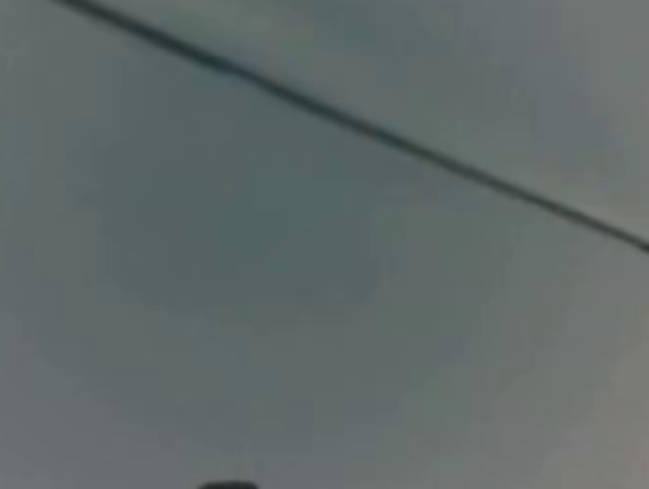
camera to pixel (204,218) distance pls approximately 32.0 centimetres
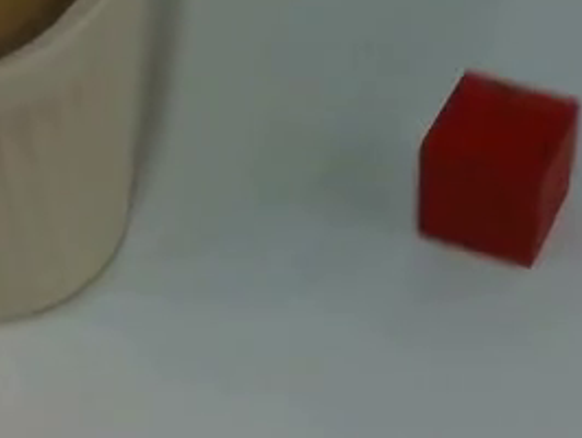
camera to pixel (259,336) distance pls approximately 51.9 centimetres
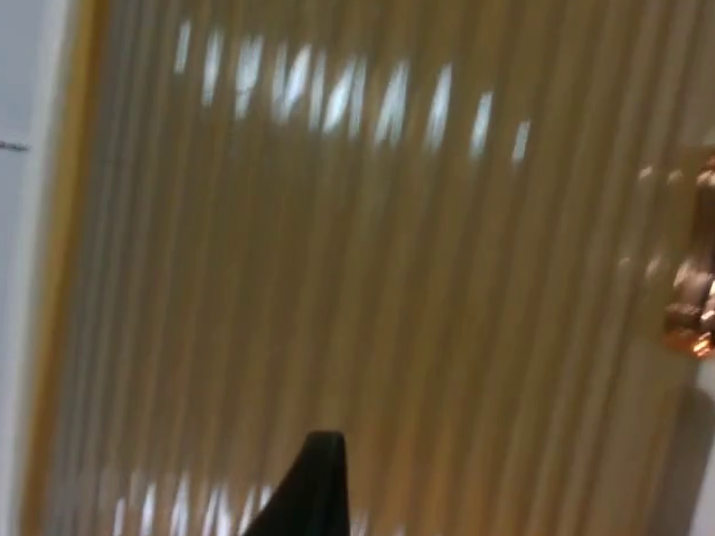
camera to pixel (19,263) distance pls approximately 44.3 centimetres
